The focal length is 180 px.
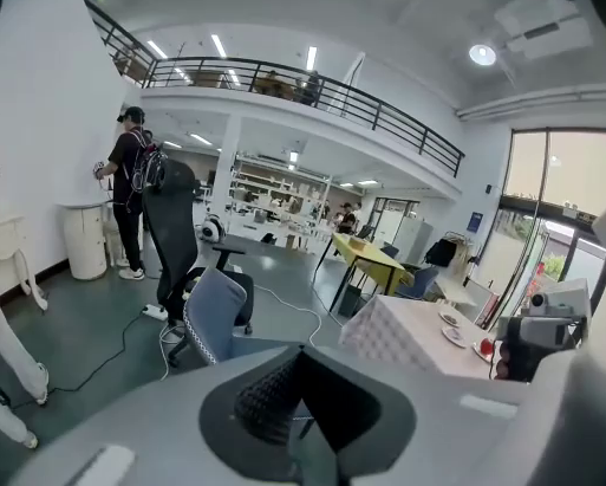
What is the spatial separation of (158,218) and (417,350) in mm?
1237

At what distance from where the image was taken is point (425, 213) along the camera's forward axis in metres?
4.921

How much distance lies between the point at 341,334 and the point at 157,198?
1.229 meters

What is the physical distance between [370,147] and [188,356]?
425.5cm

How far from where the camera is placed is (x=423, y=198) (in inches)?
204.83

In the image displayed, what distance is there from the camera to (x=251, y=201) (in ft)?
12.171

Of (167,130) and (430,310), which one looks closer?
(430,310)

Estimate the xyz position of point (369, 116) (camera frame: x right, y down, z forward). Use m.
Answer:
(1.435, -2.777, 3.394)

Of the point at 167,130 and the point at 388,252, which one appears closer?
the point at 388,252

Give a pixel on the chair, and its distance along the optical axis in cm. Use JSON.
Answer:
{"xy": [215, 310], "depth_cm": 50.8}

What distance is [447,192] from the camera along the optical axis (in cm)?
381.1

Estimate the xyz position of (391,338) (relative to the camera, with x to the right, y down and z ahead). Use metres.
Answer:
(0.405, 0.426, 0.695)

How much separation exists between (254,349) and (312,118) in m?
3.814

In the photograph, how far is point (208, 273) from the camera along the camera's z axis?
1.708ft

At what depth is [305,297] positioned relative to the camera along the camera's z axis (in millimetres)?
2137

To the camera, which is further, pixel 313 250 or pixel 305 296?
pixel 313 250

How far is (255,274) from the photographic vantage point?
7.678 feet

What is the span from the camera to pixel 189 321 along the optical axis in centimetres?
33.8
